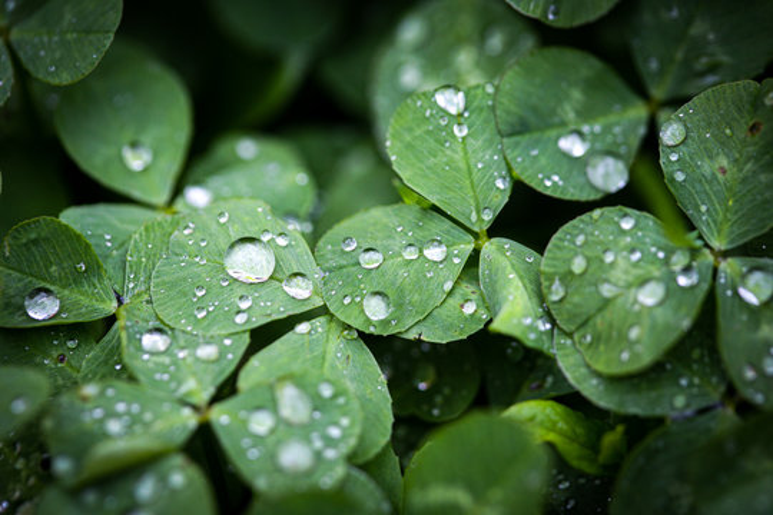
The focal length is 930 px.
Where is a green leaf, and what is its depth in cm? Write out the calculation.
Position in the image: (234, 271)
Edge pixels: (152, 283), (312, 259)
Span in the image = √((312 − 152)² + (283 − 259)²) = 162 px
True span ≈ 1.3 cm
Depth = focal length × true span ÷ span in the image = 930 × 1.3 ÷ 162 = 7.5 cm
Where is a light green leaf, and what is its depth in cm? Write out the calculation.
Position in the image: (654, 384)
Edge pixels: (567, 378), (725, 379)
Span in the image = √((725 − 567)² + (379 − 378)²) = 158 px
True span ≈ 1.1 cm
Depth = focal length × true span ÷ span in the image = 930 × 1.1 ÷ 158 = 6.5 cm
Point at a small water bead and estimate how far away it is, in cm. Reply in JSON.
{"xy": [249, 261], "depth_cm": 7.5}
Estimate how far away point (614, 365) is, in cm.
6.7
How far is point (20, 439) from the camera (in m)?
0.071
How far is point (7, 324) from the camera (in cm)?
7.2
